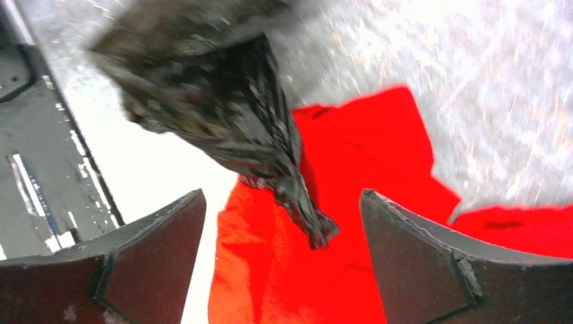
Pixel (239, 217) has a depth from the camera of 23.9 centimeters.
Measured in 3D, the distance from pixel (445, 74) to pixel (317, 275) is 21.7 centimeters.
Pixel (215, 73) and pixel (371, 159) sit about 14.3 centimeters from each other.
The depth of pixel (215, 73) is 18.4 centimeters.
